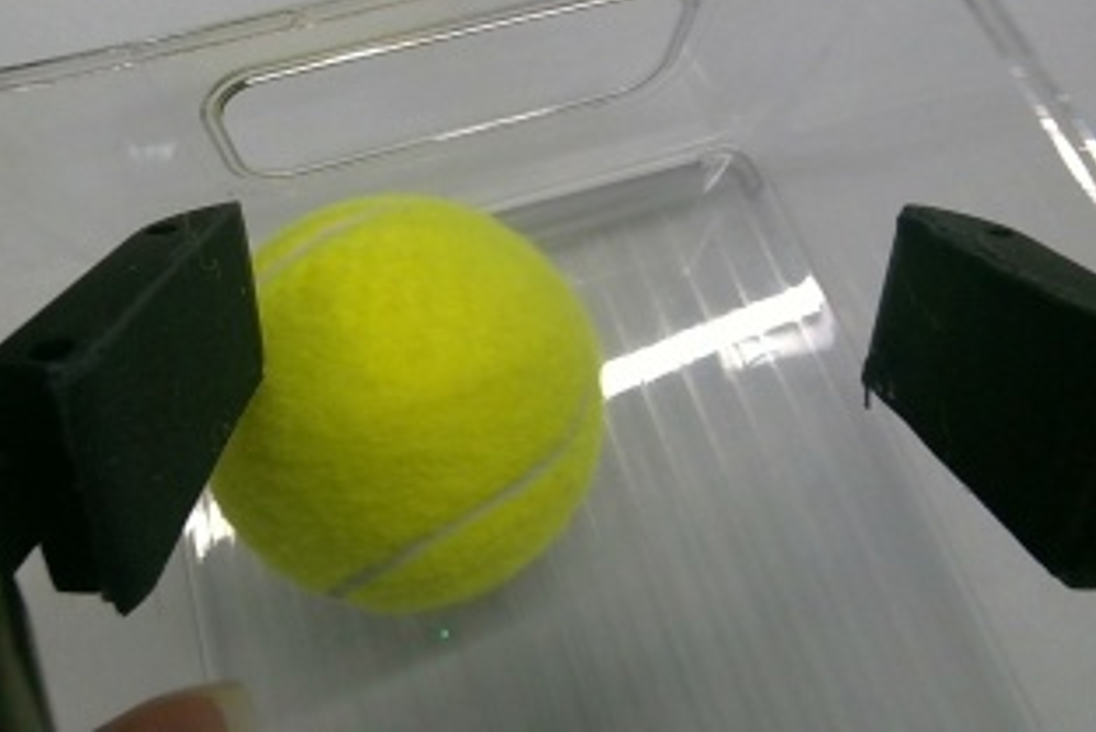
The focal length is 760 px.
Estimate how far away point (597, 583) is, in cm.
15.3
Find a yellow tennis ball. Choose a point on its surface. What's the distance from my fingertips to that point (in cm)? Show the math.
Where the fingertips would meet: pixel (551, 279), depth ≈ 10.8 cm
Yellow tennis ball: pixel (414, 401), depth ≈ 10.6 cm
Forward = object depth - fingertip depth = 10.6 - 10.8 = -0.2 cm
Right of the fingertips ≈ -1.9 cm
Down from the fingertips ≈ 1.7 cm
Distance = √(forward² + right² + down²) = √((-0.2)² + (-1.9)² + 1.7²) = 2.6 cm
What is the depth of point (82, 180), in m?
0.18
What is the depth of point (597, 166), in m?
0.19
